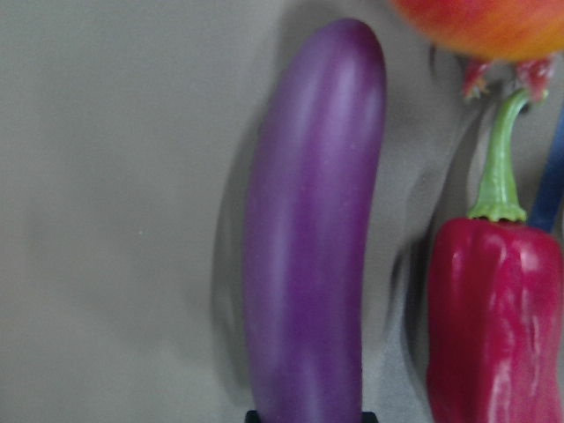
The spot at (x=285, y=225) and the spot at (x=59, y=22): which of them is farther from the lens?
spot at (x=59, y=22)
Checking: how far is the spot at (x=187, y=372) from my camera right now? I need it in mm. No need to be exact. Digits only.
167
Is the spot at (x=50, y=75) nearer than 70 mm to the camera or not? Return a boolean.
False
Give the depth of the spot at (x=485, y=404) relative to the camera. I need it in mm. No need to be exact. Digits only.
123
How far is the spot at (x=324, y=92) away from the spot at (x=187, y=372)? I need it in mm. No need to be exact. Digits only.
122
